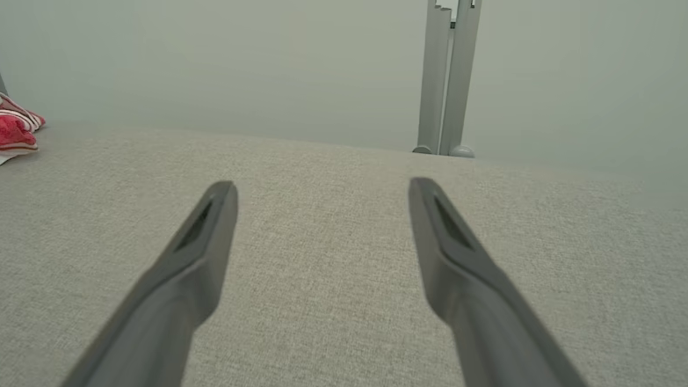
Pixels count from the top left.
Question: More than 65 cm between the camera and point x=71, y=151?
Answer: nope

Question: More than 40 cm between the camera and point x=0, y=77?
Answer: yep

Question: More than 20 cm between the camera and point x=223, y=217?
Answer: nope

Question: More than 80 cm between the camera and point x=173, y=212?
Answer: nope

